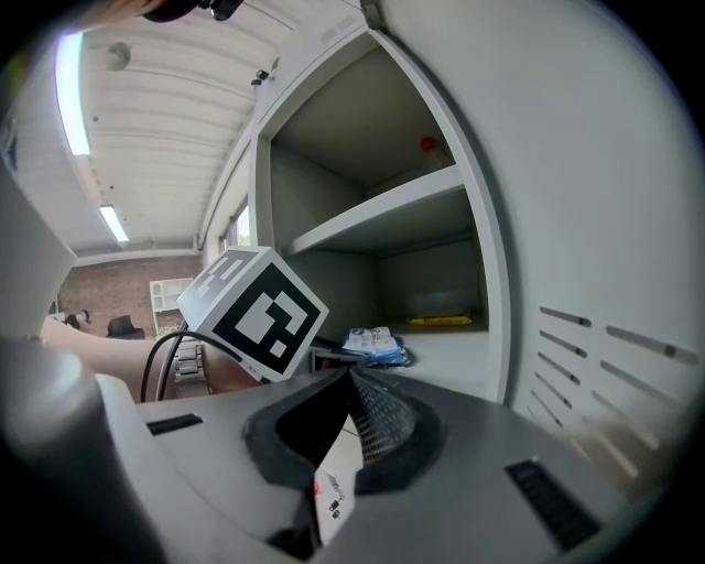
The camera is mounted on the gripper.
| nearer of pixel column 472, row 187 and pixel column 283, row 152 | Pixel column 472, row 187 |
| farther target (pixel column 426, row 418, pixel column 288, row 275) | Pixel column 288, row 275 |
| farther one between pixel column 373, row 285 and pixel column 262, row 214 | Pixel column 373, row 285 |
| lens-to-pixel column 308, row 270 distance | 30.9 centimeters |
